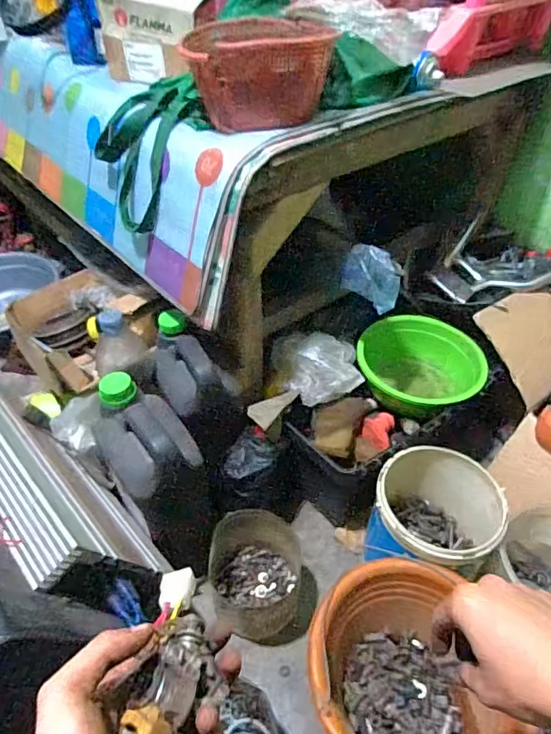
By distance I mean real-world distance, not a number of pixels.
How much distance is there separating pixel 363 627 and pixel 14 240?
1371 millimetres

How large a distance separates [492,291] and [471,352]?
0.136m

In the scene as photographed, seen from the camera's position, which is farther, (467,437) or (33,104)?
(33,104)

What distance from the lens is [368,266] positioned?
0.760m

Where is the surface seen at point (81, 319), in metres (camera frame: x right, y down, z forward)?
(-0.366, -0.090, 0.939)

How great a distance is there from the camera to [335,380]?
797 millimetres

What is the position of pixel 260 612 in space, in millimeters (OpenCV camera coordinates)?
(-22, 376, 762)

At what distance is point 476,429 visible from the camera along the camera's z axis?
839 mm

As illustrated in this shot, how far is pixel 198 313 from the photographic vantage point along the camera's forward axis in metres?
0.690

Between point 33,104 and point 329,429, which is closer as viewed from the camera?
point 329,429

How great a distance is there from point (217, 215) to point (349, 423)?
370 mm

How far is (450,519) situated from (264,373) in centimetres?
39.6

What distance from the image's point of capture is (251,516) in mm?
750

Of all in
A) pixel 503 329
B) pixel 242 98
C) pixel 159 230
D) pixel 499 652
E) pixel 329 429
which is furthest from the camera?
pixel 503 329

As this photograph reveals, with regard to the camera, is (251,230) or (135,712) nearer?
(135,712)

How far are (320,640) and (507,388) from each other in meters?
0.522

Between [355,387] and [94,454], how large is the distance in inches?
16.09

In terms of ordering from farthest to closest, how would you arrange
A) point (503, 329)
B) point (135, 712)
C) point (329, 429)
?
point (503, 329)
point (329, 429)
point (135, 712)

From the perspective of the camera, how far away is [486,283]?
931 millimetres

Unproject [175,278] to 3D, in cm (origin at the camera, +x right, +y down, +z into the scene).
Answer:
(-14.1, -12.5, 70.1)

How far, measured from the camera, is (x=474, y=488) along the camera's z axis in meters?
0.813

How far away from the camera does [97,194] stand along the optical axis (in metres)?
0.805

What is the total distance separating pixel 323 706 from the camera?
0.546m
